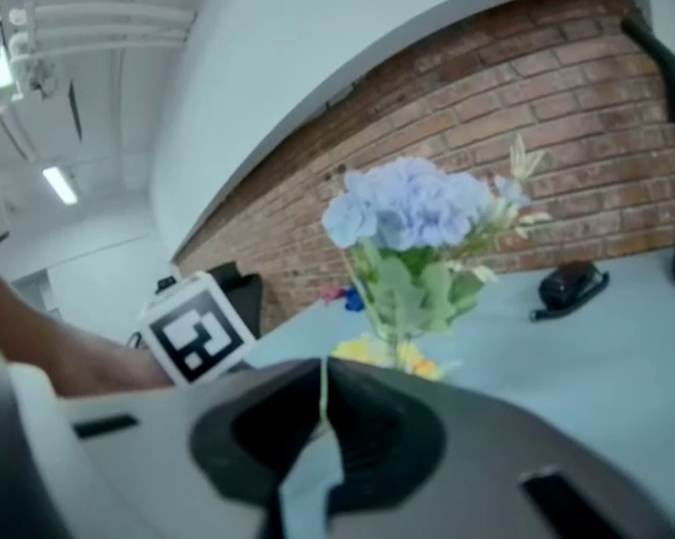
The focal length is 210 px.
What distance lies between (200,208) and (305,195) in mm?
1004

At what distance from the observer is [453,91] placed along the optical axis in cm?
39.3

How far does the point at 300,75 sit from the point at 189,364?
29.85 inches

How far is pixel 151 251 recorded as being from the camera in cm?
314.6

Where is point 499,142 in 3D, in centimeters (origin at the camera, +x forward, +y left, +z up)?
(38.7, -40.3, 30.2)

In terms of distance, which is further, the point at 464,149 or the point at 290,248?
the point at 290,248

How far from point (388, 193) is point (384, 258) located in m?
0.038

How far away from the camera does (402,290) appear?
12.8cm

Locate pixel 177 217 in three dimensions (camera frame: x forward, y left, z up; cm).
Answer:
(185.7, 175.2, 55.9)

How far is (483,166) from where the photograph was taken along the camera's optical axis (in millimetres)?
433

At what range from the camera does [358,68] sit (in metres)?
0.426

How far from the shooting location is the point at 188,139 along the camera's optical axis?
1.121 metres

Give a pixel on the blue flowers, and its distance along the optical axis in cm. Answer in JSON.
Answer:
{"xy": [407, 208], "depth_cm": 10.2}

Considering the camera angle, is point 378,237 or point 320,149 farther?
point 320,149

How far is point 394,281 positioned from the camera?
0.409ft

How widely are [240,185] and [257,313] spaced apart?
771 mm

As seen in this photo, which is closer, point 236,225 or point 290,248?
point 290,248

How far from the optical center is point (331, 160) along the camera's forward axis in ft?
2.274
